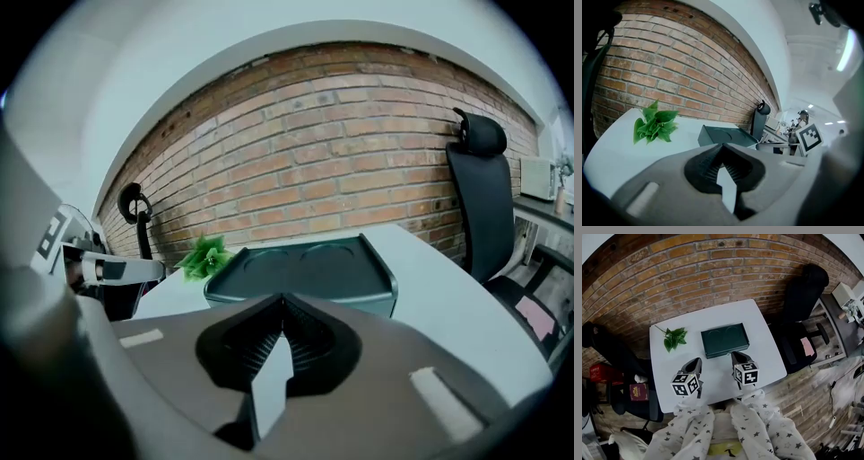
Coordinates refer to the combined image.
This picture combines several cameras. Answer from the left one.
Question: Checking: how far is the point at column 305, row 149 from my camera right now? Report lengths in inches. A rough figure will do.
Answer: 16 in

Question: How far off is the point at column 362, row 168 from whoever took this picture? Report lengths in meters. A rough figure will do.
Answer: 0.38 m

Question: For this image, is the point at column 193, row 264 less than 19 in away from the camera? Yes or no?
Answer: yes

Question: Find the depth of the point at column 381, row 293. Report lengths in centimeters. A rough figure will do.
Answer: 11 cm

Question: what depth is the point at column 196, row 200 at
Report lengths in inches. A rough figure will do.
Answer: 21 in

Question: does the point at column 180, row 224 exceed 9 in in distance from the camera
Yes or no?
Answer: yes

